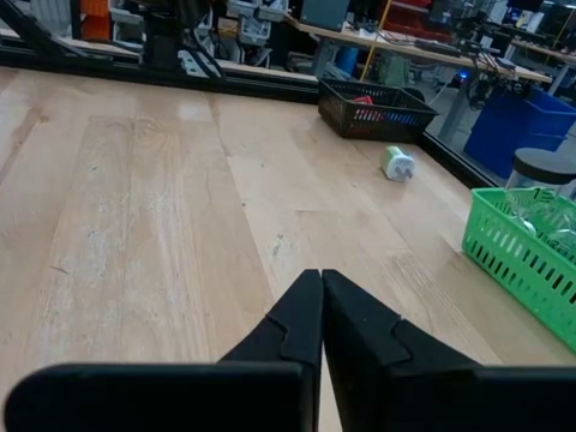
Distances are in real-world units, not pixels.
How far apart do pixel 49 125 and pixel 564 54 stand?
17.853 ft

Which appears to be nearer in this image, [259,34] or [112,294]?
[112,294]

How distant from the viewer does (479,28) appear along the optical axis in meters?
2.904

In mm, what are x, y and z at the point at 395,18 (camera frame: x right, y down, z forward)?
(1048, -1934, 3818)

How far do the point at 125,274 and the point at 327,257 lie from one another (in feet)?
0.489

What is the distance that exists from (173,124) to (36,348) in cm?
31.5

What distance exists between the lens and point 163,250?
27.3cm

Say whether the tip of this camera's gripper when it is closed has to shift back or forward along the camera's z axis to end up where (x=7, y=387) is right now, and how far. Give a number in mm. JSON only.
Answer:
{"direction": "forward", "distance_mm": 64}

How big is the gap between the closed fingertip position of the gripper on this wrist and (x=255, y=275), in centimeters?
16.9

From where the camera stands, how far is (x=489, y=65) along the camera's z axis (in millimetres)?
2406

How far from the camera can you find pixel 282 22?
2288 mm

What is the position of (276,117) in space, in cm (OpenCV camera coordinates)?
(-1.7, -14.0, 55.0)

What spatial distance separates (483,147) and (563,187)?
10.006ft

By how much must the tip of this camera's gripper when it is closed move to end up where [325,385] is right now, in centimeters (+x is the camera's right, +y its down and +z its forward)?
(1.2, 7.4, 10.3)

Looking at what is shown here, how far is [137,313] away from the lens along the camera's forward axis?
0.224 meters

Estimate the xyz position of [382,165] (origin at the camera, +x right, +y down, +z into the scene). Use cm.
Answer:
(11.5, -6.2, 47.9)

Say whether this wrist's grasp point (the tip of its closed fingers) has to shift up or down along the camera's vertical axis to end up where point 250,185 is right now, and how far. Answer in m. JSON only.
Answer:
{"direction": "up", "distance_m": 0.049}

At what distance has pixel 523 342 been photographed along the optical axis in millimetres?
277

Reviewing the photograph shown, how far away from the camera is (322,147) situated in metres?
0.494

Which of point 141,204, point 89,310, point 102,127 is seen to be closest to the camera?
point 89,310

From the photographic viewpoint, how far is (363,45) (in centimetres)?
207.6

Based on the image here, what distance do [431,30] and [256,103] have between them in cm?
393.4

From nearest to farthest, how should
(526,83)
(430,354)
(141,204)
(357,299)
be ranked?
1. (430,354)
2. (357,299)
3. (141,204)
4. (526,83)

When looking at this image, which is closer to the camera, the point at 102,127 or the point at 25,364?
the point at 25,364

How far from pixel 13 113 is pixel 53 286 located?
0.863ft

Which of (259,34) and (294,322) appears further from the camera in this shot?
(259,34)

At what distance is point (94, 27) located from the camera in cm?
216.8
